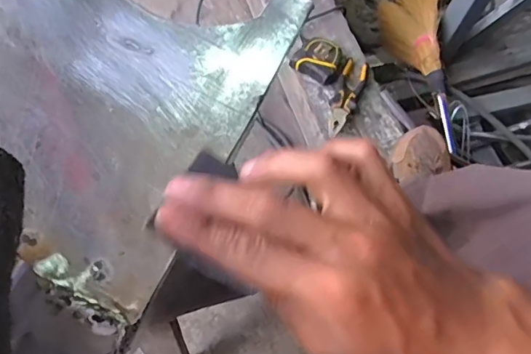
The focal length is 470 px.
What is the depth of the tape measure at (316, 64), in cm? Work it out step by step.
Edges: (297, 49), (340, 73)
Physical span: about 9.0 cm
Span in pixels = sqrt((340 - 297)^2 + (73 - 49)^2) = 49 px
Depth = focal length * physical span / span in pixels = 470 * 9.0 / 49 = 86.3 cm
